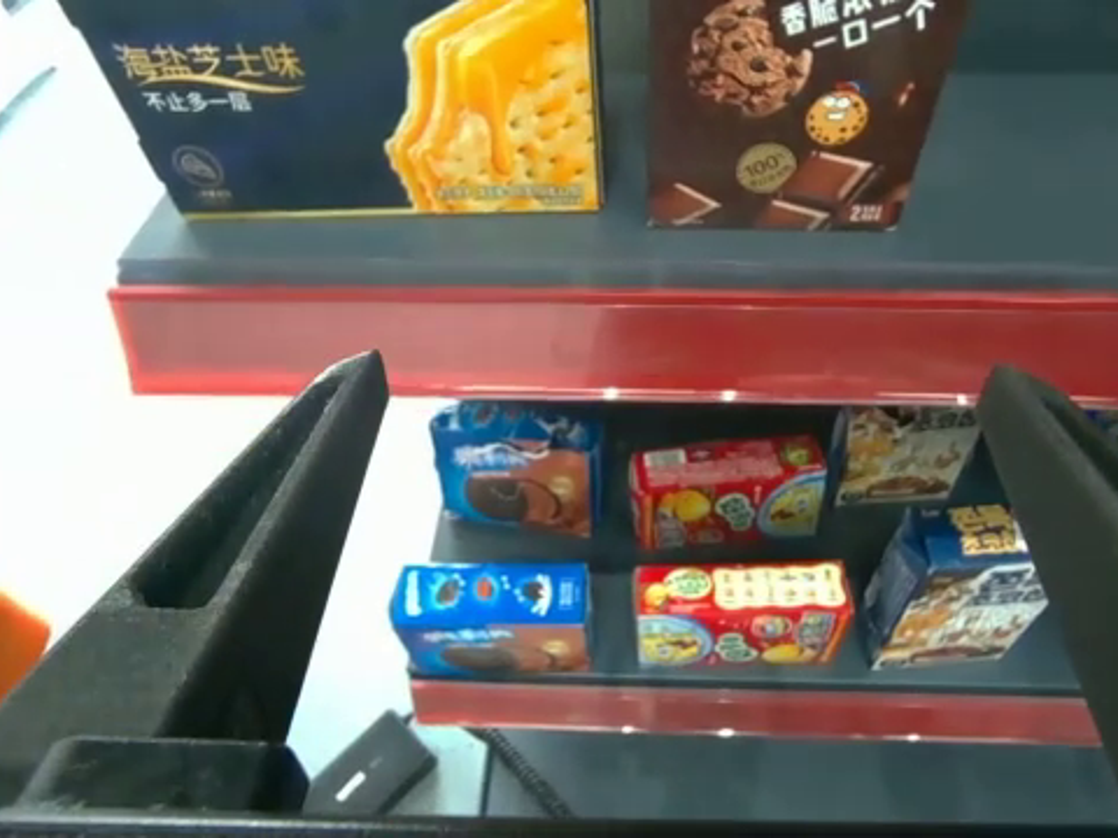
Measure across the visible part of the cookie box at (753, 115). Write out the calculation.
Physical span: about 8.6 cm
Edge pixels: (653, 115), (932, 115)
Apparent span = 932 - 653 = 279 px
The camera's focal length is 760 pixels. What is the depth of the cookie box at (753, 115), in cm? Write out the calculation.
Depth = focal length * physical span / apparent span = 760 * 8.6 / 279 = 23.4 cm
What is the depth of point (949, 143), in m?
0.30
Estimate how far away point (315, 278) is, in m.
0.27
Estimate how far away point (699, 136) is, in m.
0.24
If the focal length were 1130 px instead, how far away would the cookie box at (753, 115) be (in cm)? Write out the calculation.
Depth = focal length * physical span / apparent span = 1130 * 8.6 / 279 = 34.8 cm
